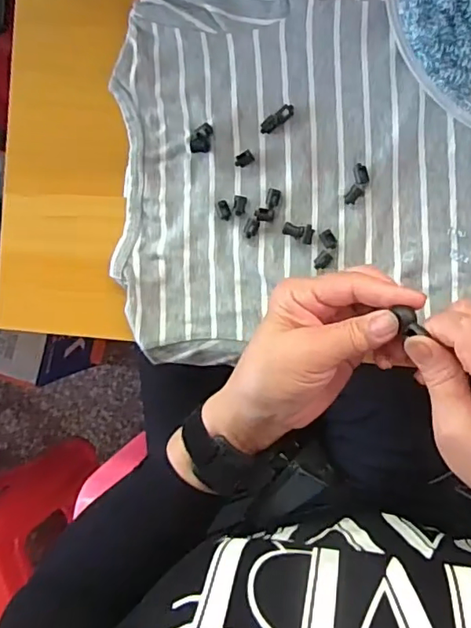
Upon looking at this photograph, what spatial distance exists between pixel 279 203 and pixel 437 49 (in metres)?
0.153

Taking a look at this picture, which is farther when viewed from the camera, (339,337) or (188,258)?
(188,258)

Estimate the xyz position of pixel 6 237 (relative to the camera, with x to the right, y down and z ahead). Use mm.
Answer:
(-186, -64, 443)

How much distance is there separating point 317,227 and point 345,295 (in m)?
0.085

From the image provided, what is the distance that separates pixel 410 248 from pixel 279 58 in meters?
0.172

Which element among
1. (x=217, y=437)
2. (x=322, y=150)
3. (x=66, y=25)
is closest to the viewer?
(x=217, y=437)

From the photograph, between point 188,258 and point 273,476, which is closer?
point 273,476

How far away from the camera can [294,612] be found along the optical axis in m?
0.270

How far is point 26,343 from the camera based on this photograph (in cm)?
83.8

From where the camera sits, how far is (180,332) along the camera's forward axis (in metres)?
0.415

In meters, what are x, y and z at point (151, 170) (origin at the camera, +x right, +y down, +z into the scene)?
(-0.064, -0.111, 0.406)

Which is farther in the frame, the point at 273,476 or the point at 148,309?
the point at 148,309

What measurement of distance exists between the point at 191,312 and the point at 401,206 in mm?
176

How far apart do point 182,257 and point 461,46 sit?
0.250m

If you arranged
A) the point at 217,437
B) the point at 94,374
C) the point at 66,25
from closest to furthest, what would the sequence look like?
the point at 217,437
the point at 66,25
the point at 94,374

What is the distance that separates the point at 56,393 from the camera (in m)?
1.050

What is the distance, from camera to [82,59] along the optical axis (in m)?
0.453

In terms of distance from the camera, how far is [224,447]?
1.139ft

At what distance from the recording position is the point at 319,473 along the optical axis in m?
0.358

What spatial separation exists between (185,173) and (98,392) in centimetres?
71.0

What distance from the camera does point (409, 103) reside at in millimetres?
365

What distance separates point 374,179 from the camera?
14.75 inches

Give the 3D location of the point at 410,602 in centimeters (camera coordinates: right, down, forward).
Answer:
(8.8, 14.3, 27.5)
